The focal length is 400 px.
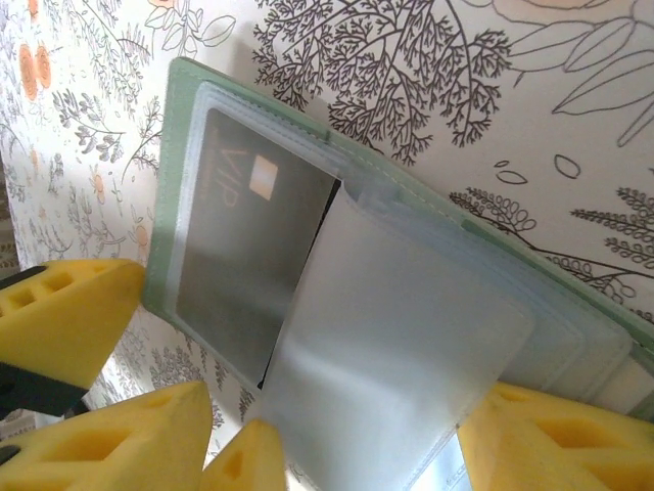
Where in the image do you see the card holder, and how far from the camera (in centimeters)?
(168, 185), 13.8 centimeters

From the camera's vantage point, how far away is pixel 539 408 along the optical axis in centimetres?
7.3

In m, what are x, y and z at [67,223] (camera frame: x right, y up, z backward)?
(-0.197, 0.016, -0.297)

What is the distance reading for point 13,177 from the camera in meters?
0.39

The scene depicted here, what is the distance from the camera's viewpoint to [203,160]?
0.13 meters

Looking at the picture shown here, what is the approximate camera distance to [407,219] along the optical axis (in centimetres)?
8.8

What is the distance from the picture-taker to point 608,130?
7.0 centimetres

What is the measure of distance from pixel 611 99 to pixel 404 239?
0.04 metres

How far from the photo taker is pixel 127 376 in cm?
26.9

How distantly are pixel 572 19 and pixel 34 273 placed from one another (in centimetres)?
18.5

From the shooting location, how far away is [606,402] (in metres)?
0.08

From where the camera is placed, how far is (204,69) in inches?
4.60

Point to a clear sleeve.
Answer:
[398,338]

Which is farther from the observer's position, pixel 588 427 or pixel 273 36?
pixel 273 36

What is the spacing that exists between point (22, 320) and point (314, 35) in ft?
0.44

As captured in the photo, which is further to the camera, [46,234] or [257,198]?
[46,234]

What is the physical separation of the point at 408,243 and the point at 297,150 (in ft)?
0.13

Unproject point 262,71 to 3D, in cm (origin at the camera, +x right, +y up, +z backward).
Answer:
(-2.2, 5.5, -12.6)

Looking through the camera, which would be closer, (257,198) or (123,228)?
(257,198)
